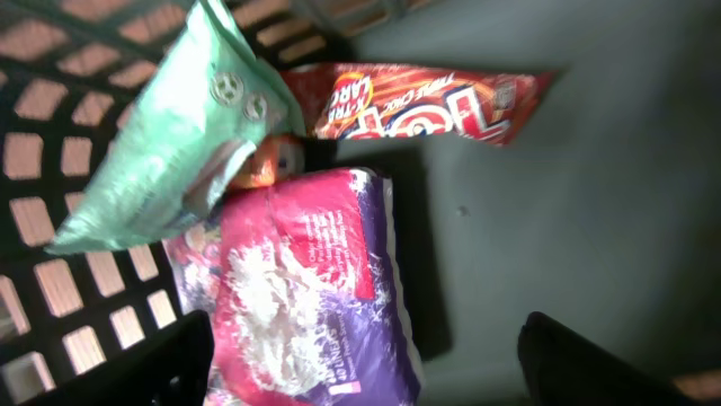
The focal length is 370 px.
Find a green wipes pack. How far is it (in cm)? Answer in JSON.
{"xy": [216, 100], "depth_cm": 15.3}
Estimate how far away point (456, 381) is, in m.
0.234
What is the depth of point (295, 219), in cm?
18.3
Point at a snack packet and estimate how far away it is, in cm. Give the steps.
Location: (366, 100)
Edges: (414, 135), (417, 66)
Size in pixels = sqrt((417 - 414)^2 + (135 - 66)^2) = 69 px
Actual size ≈ 3.5 cm
Depth = focal length * actual size / size in pixels = 370 * 3.5 / 69 = 18.8 cm
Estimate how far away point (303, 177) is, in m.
0.191
